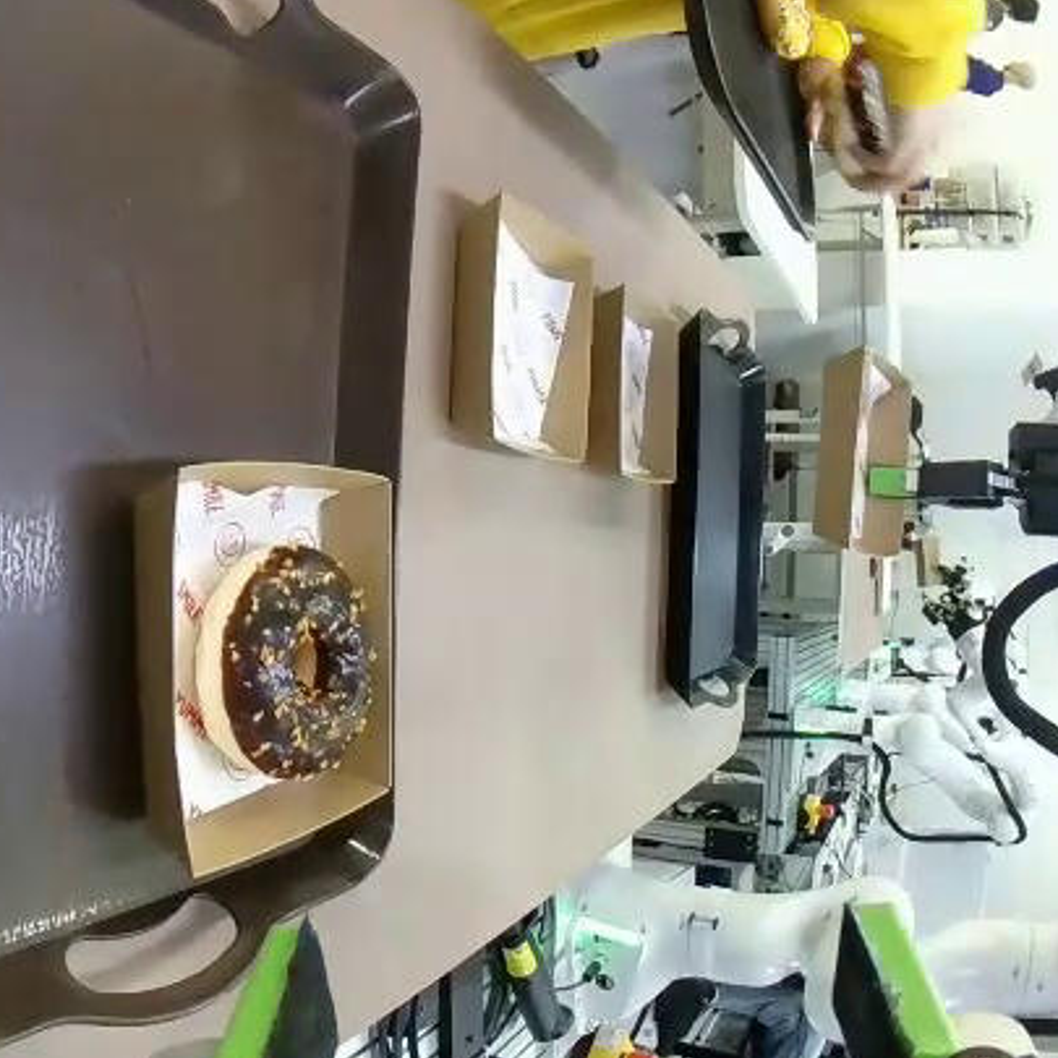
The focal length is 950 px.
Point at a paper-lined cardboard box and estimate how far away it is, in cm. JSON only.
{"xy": [865, 393], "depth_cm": 61.2}
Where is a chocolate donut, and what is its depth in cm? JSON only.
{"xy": [286, 657], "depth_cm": 34.7}
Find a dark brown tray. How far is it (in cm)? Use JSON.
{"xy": [105, 244], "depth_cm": 28.6}
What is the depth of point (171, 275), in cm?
31.6
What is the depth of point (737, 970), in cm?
105.6
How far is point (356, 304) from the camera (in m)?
0.415
